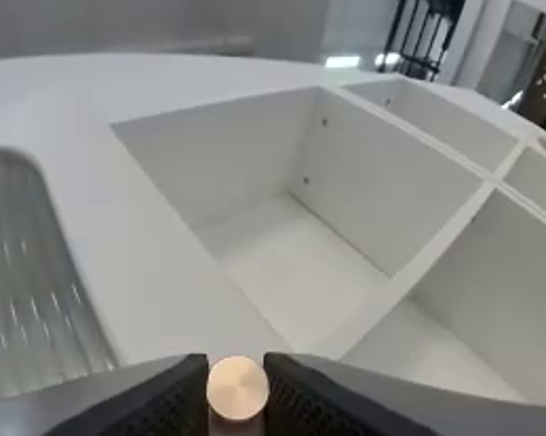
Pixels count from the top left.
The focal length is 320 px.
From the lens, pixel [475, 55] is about 329.0 centimetres away.
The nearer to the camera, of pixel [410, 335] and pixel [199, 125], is pixel [199, 125].
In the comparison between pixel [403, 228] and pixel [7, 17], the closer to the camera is pixel [403, 228].
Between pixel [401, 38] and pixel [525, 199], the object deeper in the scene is pixel [401, 38].
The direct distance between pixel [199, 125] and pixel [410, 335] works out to 44.8 centimetres.
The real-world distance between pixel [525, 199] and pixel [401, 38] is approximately 469.9 centimetres.
